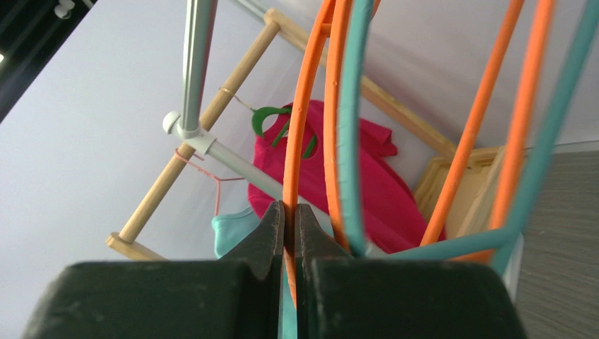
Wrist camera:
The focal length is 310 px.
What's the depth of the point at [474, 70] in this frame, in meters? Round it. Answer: 0.53 meters
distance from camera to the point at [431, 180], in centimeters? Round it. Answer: 80 centimeters
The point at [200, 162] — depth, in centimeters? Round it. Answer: 71 centimeters
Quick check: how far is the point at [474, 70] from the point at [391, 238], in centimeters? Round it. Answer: 33 centimeters
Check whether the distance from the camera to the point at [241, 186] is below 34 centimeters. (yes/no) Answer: No
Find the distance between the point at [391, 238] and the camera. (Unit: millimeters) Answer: 554 millimeters
